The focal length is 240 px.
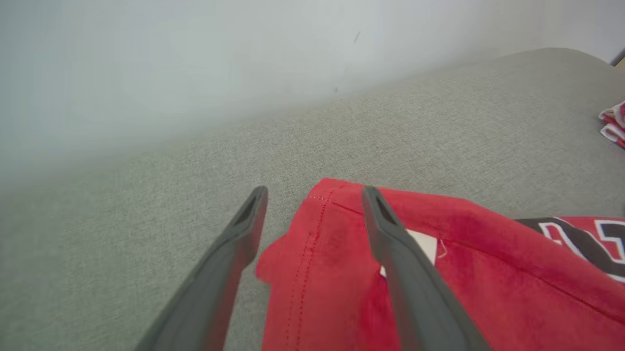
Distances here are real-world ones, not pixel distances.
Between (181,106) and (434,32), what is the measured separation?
1.372 ft

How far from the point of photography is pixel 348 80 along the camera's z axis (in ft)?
1.33

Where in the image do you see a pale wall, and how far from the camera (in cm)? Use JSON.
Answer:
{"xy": [195, 73], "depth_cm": 29.9}

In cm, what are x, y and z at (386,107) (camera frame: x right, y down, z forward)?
(7.8, -6.1, 24.2)

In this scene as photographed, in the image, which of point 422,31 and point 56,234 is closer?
point 56,234

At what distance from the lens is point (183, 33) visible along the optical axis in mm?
261

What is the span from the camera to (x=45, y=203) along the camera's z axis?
6.90 inches

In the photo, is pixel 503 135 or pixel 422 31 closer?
pixel 503 135

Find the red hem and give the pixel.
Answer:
[332,272]

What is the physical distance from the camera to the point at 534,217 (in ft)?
0.52

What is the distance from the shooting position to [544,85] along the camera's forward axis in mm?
272

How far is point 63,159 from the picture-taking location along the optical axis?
1.024 feet

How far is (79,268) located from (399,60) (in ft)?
1.56

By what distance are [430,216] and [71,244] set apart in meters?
0.23

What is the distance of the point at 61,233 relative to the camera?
0.513 ft

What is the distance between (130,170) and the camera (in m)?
0.19

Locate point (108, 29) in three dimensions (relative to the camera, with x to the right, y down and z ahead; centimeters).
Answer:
(-20.3, -13.9, 23.2)

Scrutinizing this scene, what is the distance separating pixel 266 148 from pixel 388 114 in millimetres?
124

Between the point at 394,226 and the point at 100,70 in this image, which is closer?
the point at 394,226
